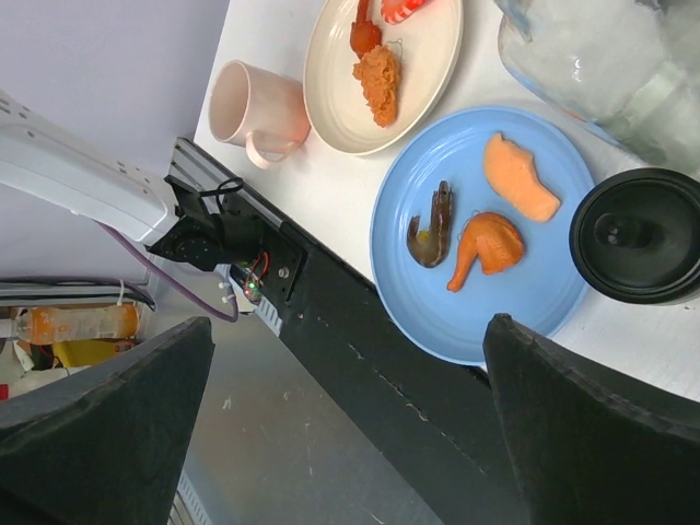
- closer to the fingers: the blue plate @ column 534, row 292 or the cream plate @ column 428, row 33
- the blue plate
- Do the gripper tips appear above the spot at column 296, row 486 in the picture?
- yes
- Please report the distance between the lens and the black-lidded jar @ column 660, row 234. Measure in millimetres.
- around 202mm
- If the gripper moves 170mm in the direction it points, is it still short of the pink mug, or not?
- yes
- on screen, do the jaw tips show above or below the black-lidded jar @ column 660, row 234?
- below
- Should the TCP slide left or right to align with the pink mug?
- left
